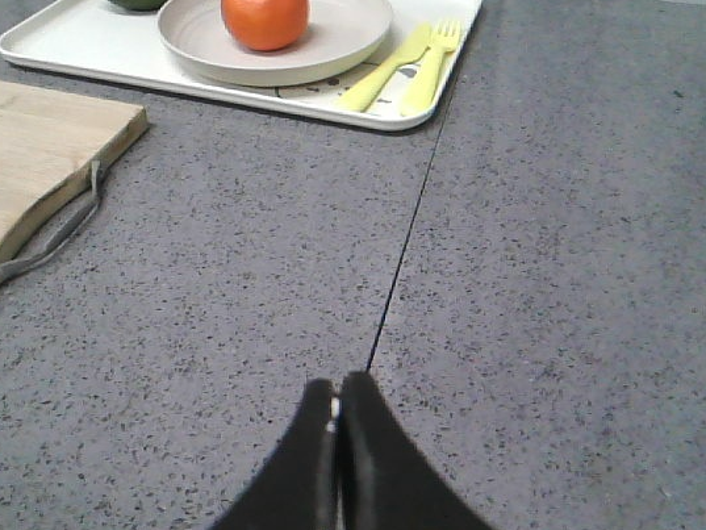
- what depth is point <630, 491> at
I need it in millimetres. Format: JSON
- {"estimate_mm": 273}
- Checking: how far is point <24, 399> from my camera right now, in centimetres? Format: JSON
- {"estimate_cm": 30.0}
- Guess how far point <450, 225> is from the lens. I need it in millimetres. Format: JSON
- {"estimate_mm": 393}
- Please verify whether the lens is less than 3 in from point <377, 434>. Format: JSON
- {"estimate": false}
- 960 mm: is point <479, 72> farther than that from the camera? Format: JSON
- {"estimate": false}
